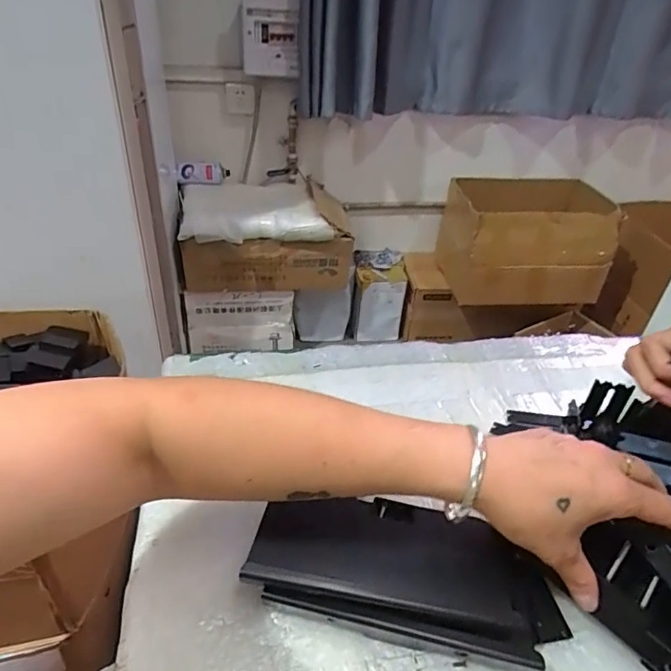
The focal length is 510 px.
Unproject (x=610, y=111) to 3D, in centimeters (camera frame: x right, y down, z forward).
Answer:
(88.2, -71.7, 164.0)

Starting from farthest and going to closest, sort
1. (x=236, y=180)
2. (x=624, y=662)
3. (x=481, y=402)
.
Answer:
(x=236, y=180)
(x=481, y=402)
(x=624, y=662)

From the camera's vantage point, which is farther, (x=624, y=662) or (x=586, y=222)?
(x=586, y=222)

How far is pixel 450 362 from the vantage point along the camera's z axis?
0.546m

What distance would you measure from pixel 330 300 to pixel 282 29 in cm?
79.2

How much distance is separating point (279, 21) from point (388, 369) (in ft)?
3.947

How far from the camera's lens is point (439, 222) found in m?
1.834

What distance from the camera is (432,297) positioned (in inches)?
69.15

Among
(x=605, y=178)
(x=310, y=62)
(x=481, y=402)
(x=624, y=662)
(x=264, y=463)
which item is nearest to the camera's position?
(x=264, y=463)

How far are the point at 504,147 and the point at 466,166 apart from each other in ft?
0.440

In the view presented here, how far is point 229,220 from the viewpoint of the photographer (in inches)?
57.50

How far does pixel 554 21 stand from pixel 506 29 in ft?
0.439

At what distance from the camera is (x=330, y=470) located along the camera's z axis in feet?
0.926

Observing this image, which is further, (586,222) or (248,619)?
(586,222)

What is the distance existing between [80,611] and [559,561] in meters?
0.768

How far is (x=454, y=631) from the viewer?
30.1cm

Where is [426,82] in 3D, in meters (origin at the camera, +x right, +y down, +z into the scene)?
(0.277, -0.767, 1.552)

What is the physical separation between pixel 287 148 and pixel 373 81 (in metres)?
0.341

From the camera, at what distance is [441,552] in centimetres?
33.9

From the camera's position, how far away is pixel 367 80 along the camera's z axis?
58.25 inches

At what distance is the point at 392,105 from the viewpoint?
1.580m

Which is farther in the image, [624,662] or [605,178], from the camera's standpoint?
[605,178]

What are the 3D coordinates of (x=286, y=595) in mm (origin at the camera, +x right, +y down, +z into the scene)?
(-30, 158, 310)
